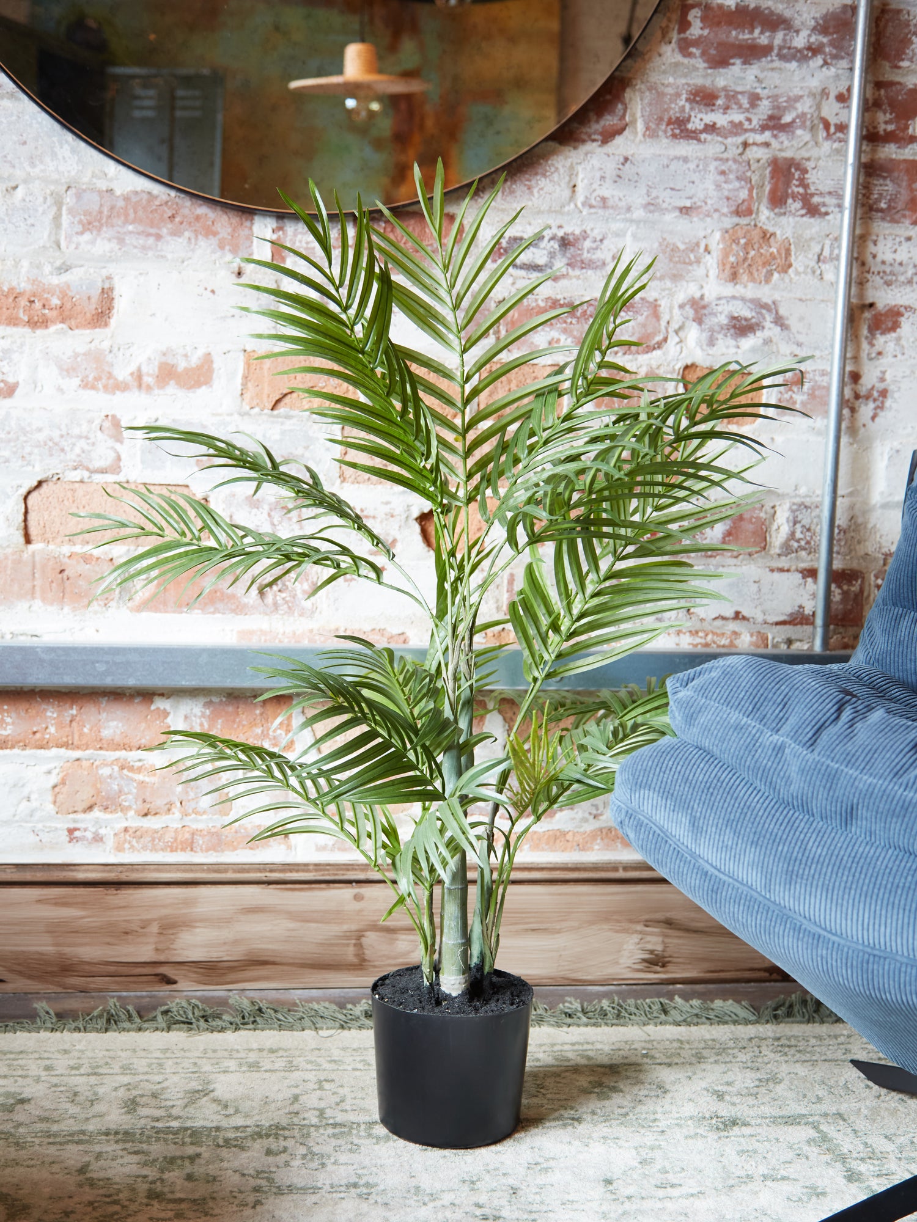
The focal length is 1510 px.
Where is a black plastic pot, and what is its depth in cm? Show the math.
Position in the image: (449, 1074)
Edge pixels: (375, 1063), (521, 1084)
Span in the image = √((521 − 375)² + (1084 − 1063)²) = 148 px
True span ≈ 14.4 cm
Distance from the camera = focal length × true span / span in the image = 1510 × 14.4 / 148 = 146.9 cm
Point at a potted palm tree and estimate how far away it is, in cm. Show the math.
Position in the image: (493, 511)
Edge pixels: (419, 1141), (471, 195)
Span in the image = √((471 − 419)² + (1141 − 195)²) = 947 px
True span ≈ 92.6 cm
Distance from the camera = focal length × true span / span in the image = 1510 × 92.6 / 947 = 147.7 cm
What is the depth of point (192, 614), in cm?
177.1
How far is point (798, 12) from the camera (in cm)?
178.6
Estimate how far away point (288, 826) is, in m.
1.782
